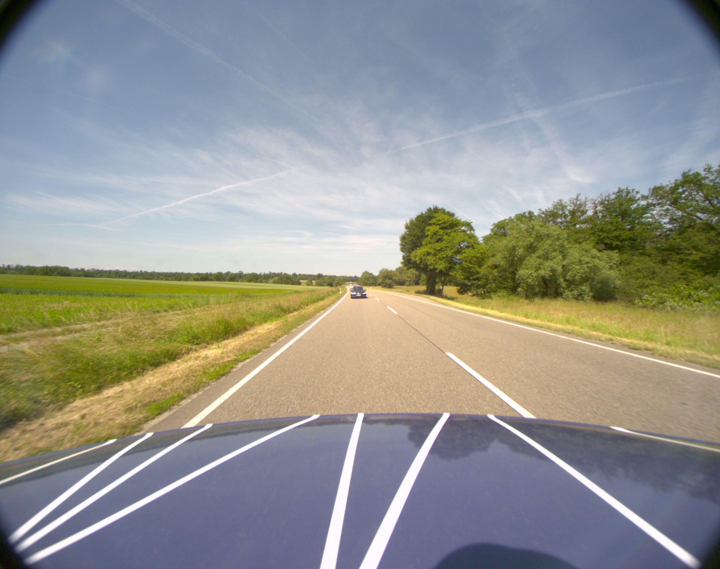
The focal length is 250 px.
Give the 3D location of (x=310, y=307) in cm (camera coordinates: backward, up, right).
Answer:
(-1998, -156, -403)

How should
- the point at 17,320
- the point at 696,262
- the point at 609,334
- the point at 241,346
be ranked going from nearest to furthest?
the point at 241,346 < the point at 609,334 < the point at 17,320 < the point at 696,262

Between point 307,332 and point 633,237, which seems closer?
point 307,332

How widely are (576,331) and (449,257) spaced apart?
2315cm

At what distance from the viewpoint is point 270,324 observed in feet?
36.5

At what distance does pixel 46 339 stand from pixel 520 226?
1860 inches

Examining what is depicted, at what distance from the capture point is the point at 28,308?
14455 millimetres

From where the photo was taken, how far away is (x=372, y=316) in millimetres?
13233

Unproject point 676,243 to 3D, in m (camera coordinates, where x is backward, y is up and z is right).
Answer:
(-34.34, 5.92, 42.75)

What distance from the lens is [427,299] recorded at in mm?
26735

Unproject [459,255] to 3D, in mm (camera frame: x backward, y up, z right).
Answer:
(-30702, 3829, 11957)

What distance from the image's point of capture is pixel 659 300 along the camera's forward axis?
28059 mm

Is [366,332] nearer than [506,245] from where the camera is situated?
Yes

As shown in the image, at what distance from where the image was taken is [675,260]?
33996 millimetres

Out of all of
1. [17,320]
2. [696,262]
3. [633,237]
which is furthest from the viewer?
[633,237]

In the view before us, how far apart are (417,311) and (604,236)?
4699 cm

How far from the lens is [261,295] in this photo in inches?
1192

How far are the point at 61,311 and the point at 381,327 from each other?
670 inches

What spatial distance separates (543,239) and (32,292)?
56817mm

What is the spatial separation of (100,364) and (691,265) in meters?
55.6

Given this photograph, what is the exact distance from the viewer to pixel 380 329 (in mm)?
9379

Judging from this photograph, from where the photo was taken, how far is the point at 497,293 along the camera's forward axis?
39905 mm

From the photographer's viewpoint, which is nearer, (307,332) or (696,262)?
(307,332)
